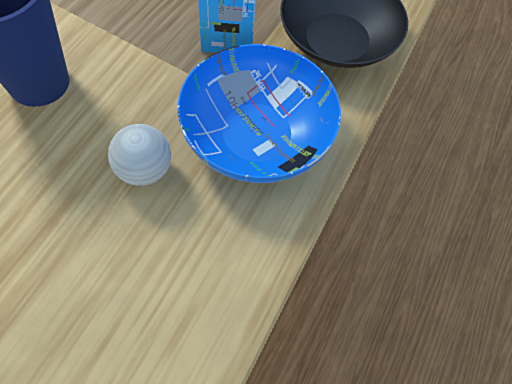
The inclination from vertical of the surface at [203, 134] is 56°.
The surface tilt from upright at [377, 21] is 52°.
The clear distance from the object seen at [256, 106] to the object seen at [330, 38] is 10 mm.
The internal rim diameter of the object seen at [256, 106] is 114 mm.
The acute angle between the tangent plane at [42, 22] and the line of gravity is 6°.
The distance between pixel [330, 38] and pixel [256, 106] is 97 mm.
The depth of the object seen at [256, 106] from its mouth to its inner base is 33 mm.
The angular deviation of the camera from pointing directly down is 27°.
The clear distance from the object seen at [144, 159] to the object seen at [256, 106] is 12 mm.
